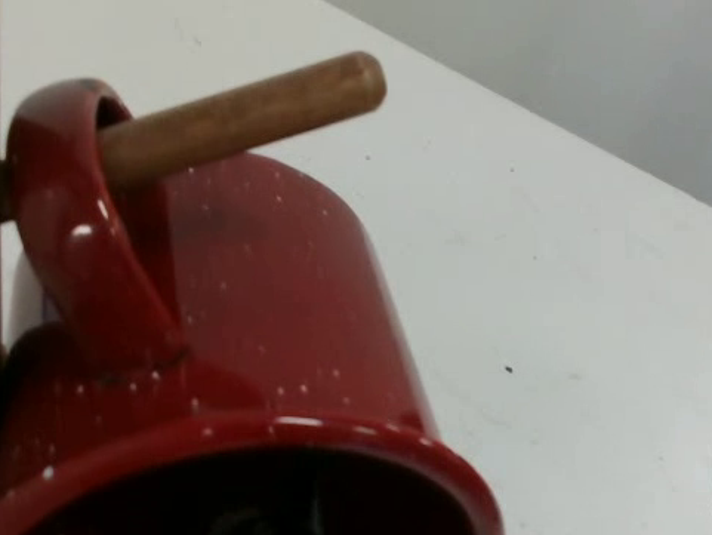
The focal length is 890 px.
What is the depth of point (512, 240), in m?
0.420
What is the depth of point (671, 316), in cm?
41.6
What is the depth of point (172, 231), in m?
0.163
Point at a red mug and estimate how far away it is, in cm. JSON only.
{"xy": [259, 378], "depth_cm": 14.1}
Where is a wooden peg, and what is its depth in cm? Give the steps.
Pixel: (239, 120)
Opposite edges: (102, 162), (383, 76)
Span in the image = √((383 - 102)² + (162 - 76)²) = 294 px
True span ≈ 4.5 cm
Depth = focal length × true span / span in the image = 890 × 4.5 / 294 = 13.6 cm
